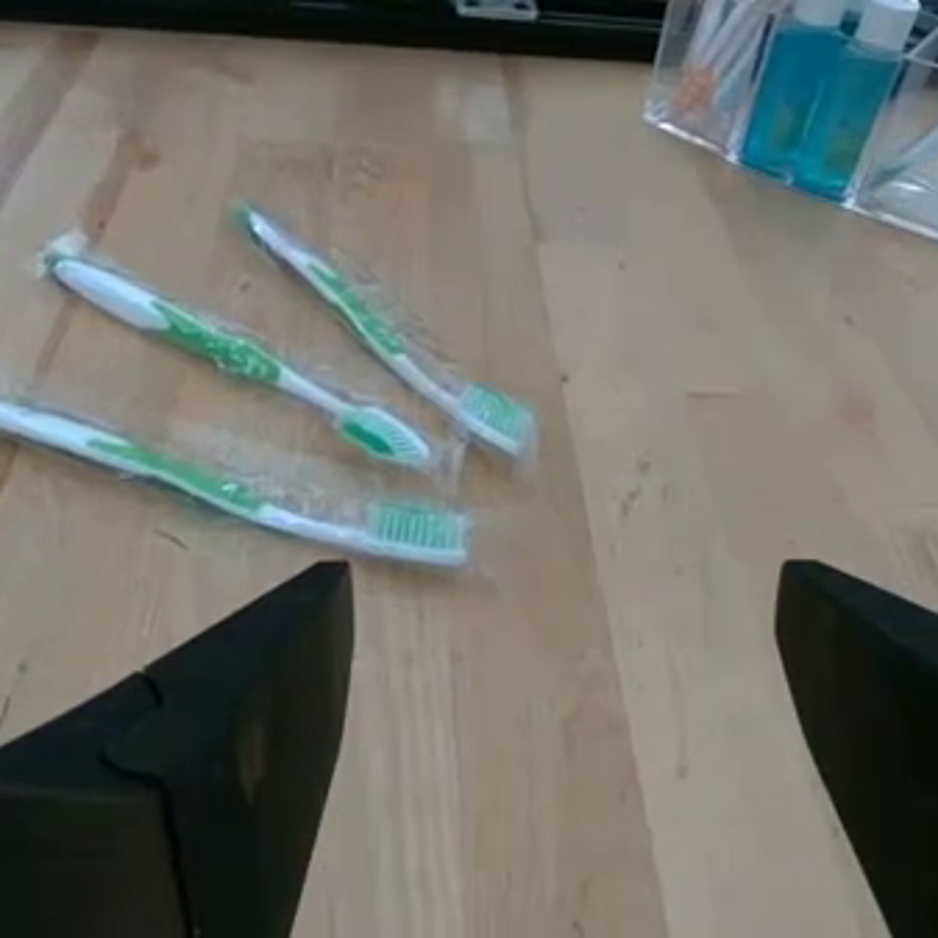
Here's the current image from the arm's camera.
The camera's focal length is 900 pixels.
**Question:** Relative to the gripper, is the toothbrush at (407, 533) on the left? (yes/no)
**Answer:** yes

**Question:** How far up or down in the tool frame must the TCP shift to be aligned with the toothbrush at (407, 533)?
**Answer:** Shift 7 centimeters down.

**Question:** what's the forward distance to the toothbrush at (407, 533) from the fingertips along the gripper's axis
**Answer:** 15 centimeters in the pointing direction.

